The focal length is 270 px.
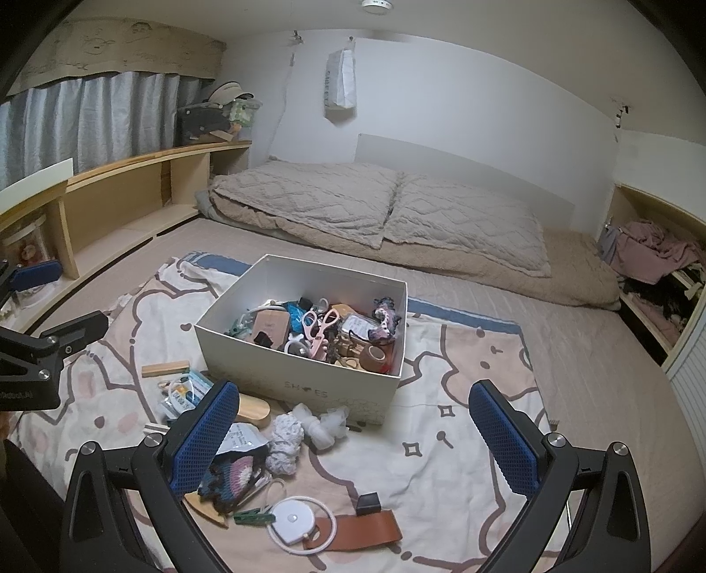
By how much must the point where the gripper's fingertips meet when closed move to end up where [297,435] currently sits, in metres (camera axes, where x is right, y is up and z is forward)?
(-0.073, -0.128, 0.177)

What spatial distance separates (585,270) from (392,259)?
906mm

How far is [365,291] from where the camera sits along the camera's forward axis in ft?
1.847

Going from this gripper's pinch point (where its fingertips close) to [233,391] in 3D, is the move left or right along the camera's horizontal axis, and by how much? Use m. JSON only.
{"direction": "left", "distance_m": 0.050}

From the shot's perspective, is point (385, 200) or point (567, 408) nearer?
point (567, 408)

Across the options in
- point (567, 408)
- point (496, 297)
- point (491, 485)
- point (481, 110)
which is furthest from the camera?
point (481, 110)

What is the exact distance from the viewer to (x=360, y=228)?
2.995 feet

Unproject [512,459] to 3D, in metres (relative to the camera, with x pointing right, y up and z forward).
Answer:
(0.051, -0.050, 0.066)

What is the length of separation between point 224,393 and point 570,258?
1.350m

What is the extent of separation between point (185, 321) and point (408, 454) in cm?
49.4

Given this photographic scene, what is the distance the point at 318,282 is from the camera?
573 millimetres

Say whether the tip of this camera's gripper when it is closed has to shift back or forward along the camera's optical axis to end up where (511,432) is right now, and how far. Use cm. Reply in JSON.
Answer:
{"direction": "back", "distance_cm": 5.9}

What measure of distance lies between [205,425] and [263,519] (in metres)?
0.255

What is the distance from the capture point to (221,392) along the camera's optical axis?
0.298 feet

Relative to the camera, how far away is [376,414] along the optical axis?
0.373 m

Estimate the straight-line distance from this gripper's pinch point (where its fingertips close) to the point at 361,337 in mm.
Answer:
355

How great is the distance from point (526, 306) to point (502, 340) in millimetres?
340

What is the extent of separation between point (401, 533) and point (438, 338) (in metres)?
0.404

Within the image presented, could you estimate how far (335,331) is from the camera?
0.483 meters

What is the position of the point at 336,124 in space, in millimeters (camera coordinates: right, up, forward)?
(-90, 827, 1063)

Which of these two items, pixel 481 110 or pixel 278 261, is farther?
pixel 481 110

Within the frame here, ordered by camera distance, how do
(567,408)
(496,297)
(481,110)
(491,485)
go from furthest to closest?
(481,110), (496,297), (567,408), (491,485)

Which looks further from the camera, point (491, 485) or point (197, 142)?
point (197, 142)

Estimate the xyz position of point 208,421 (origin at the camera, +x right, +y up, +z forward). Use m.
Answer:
(-0.051, -0.041, 0.078)

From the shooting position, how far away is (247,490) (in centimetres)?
24.8

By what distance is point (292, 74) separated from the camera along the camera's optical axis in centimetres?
93.7

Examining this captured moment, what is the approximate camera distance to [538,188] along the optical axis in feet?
3.337
